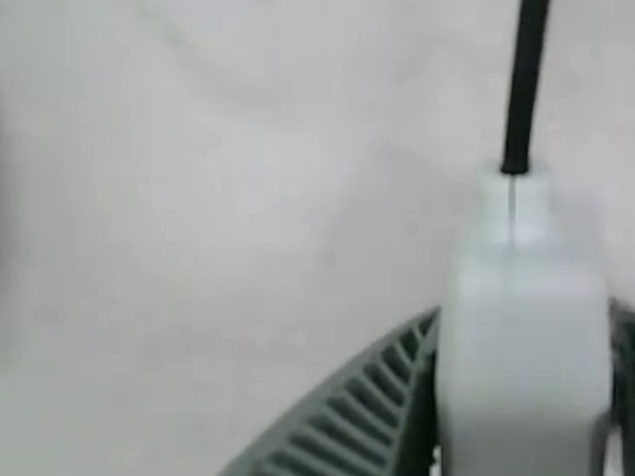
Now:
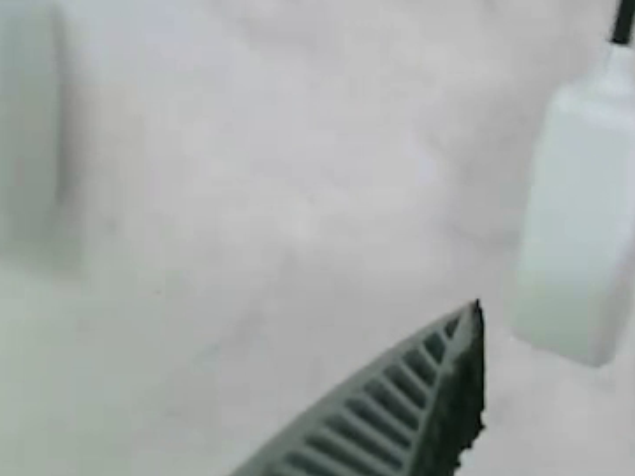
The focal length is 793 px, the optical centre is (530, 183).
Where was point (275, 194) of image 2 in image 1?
[249, 279]
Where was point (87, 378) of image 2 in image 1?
[14, 475]
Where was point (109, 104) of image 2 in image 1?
[47, 169]
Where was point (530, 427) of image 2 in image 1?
out of view
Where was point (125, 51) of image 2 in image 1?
[68, 109]
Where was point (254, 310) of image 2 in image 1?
[217, 407]
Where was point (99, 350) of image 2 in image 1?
[29, 445]
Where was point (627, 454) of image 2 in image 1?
out of view
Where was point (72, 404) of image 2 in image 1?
out of view
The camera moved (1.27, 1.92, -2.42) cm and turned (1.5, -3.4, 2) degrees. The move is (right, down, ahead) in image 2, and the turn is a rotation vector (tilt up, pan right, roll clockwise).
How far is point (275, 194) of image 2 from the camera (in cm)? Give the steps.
Match in image 1: (249, 279)
Lens distortion: small
With the camera's turn undone = (249, 279) rotated by (-1.5, 3.4, -2) degrees = (304, 307)
Disparity in y = 307 - 194 = 113 px
Pixels from centre = 307 - 183 = 124 px
Depth = (focal length * move down - pixels from centre * move ahead) / disparity = (793 * 1.92 - 124 * (-2.42)) / 113 = (1522.56 - (-300.08)) / 113 = 1822.64 / 113 = 16.1 cm
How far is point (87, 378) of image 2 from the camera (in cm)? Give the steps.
Match in image 1: (14, 475)
Lens distortion: small
With the camera's turn undone = (14, 475) rotated by (-1.5, 3.4, -2) degrees = (84, 505)
Disparity in y = 505 - 378 = 127 px
Pixels from centre = 505 - 183 = 322 px
Depth = (focal length * move down - pixels from centre * move ahead) / disparity = (793 * 1.92 - 322 * (-2.42)) / 127 = (1522.56 - (-779.24)) / 127 = 2301.8 / 127 = 18.1 cm
